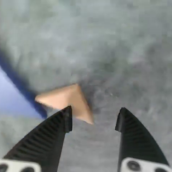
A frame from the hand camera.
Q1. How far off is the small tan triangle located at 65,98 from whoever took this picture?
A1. The depth is 11.4 centimetres.

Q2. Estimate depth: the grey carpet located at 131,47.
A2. Maybe 10.3 centimetres.

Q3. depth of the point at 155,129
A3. The camera is 13.6 centimetres from the point at 155,129.

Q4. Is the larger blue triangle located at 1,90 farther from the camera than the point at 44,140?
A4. Yes

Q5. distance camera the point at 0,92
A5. Close to 11.4 centimetres.

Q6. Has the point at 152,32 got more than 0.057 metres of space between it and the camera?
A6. Yes

